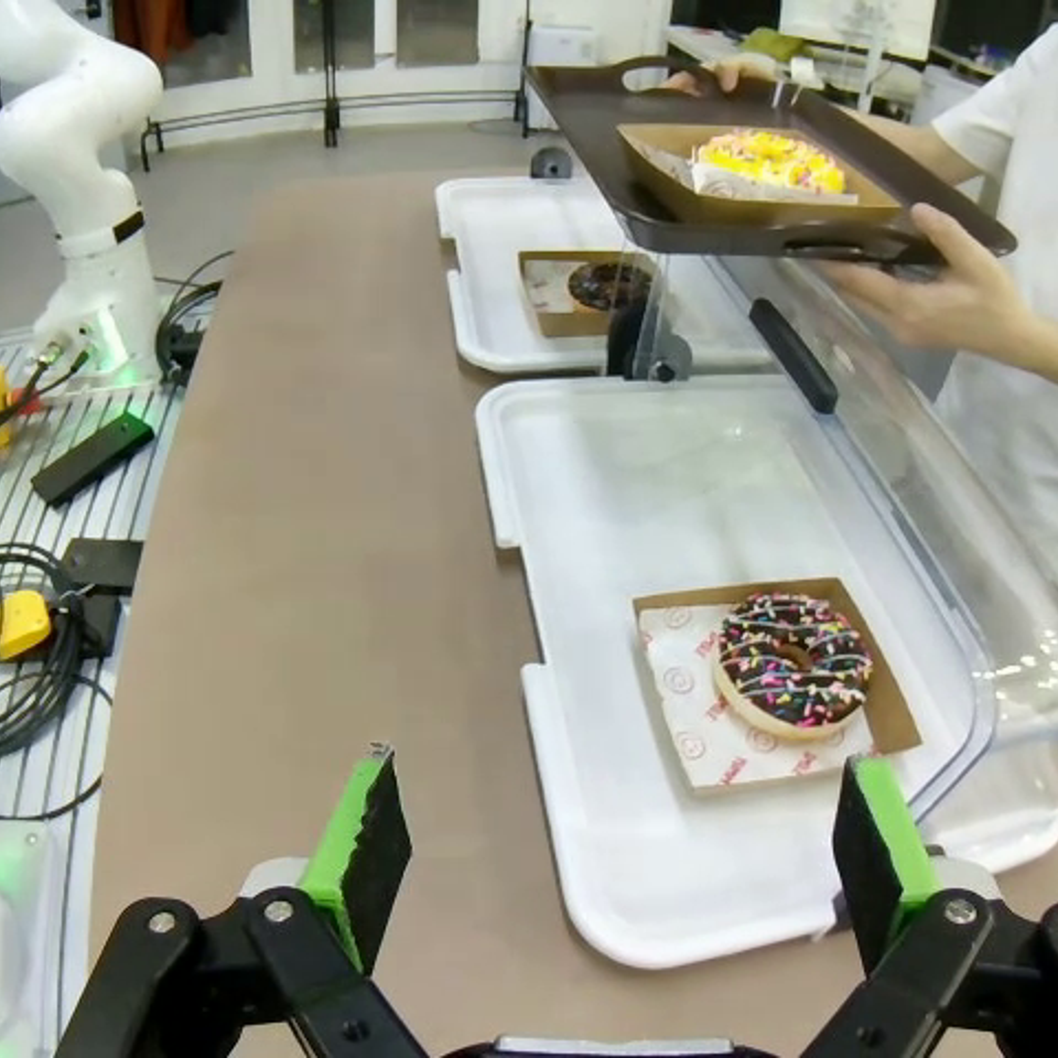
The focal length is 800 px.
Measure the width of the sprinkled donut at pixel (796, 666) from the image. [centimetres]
Around 9.2 centimetres, I'd say.
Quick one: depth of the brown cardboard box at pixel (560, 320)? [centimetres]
The depth is 71.8 centimetres.
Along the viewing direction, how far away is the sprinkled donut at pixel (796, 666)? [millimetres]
It's roughly 437 millimetres from the lens.
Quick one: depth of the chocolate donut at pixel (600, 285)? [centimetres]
Around 76.5 centimetres.
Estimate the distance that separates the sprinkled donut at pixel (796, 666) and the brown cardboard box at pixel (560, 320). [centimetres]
~41.7 centimetres
